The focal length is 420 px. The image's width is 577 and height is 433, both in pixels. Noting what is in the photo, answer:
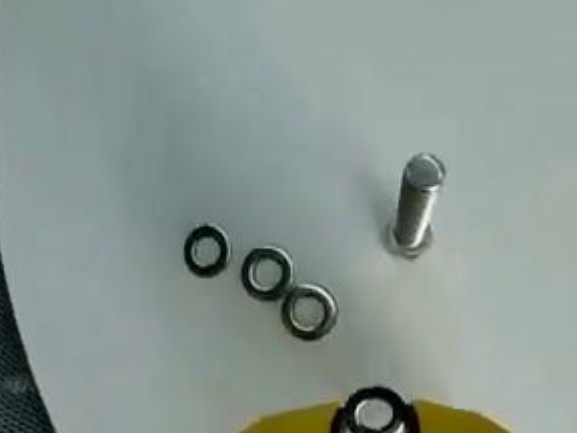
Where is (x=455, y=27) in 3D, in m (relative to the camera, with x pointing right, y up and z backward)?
(0.070, 0.084, -0.161)

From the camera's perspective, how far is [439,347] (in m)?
0.130

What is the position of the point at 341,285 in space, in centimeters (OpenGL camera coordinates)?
(1.8, -2.4, -14.2)

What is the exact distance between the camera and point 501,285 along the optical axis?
130mm

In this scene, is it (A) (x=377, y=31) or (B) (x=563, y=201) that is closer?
(B) (x=563, y=201)

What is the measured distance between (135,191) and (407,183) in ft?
0.398

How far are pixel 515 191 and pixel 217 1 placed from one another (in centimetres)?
16.4

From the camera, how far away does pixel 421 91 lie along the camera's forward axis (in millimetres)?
156

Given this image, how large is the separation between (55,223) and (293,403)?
0.430ft

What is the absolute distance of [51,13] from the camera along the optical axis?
22.6cm

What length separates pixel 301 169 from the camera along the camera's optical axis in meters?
0.157

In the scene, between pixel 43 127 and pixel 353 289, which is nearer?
pixel 353 289

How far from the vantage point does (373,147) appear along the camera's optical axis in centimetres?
15.3

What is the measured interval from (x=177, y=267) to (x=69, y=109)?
109mm

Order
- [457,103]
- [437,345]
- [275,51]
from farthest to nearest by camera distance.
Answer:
[275,51] > [457,103] > [437,345]

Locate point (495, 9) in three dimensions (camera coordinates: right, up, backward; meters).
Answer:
(0.091, 0.097, -0.161)

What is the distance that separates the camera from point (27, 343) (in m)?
0.163

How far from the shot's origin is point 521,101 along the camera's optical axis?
0.480 ft

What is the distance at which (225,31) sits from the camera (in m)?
0.184

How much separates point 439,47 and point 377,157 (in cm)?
5.8

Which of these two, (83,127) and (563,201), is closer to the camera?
(563,201)

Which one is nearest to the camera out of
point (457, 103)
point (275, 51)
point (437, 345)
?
point (437, 345)
